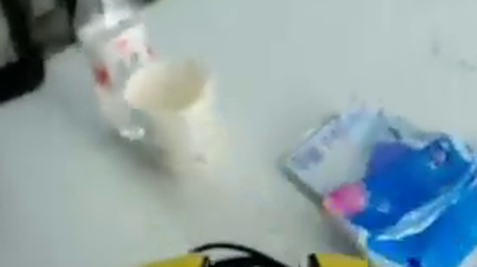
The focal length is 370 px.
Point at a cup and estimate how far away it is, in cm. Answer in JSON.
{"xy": [169, 92], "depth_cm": 30.1}
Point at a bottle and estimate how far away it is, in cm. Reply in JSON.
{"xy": [111, 35], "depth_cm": 27.7}
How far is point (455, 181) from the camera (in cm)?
21.1
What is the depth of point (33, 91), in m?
0.44
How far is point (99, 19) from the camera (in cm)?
27.2
